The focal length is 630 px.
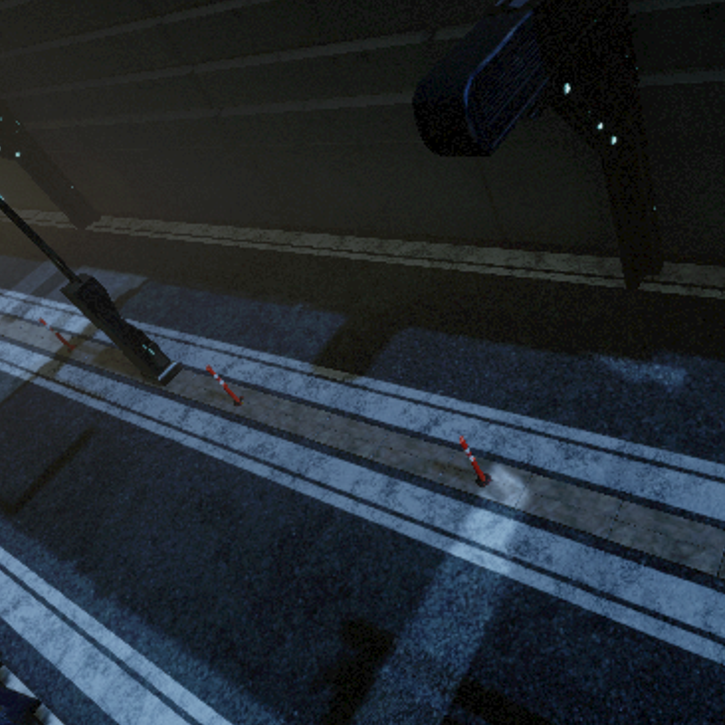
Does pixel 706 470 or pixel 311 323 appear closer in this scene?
pixel 706 470

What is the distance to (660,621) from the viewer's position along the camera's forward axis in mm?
6232

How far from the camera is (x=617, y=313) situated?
9.37 meters

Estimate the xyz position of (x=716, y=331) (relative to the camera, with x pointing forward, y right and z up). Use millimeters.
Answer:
(8305, 5037, 436)

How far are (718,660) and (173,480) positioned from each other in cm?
863

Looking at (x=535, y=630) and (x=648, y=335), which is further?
(x=648, y=335)

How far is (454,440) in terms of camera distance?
30.1 ft

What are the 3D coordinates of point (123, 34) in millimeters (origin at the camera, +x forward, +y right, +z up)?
(13670, -4627, 6573)

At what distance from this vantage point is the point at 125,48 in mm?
13993

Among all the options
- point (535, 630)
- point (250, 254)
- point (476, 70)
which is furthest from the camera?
point (250, 254)

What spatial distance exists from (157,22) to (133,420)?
7.59 metres

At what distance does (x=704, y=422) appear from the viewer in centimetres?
747

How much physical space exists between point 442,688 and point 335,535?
2.67 m

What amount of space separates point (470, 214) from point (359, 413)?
14.4 ft

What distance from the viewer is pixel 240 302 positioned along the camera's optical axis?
14467 mm

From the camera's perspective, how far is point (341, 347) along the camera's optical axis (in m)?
11.8

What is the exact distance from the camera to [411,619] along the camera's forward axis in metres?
7.60

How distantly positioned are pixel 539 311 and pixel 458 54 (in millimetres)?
5325

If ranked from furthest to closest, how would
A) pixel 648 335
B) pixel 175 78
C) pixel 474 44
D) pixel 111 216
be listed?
pixel 111 216
pixel 175 78
pixel 648 335
pixel 474 44

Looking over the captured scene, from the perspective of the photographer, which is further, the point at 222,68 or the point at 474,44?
the point at 222,68

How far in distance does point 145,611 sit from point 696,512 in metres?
7.57

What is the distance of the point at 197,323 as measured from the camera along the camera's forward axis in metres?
14.6

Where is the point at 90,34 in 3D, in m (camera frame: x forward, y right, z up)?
(14.51, -5.57, 6.92)
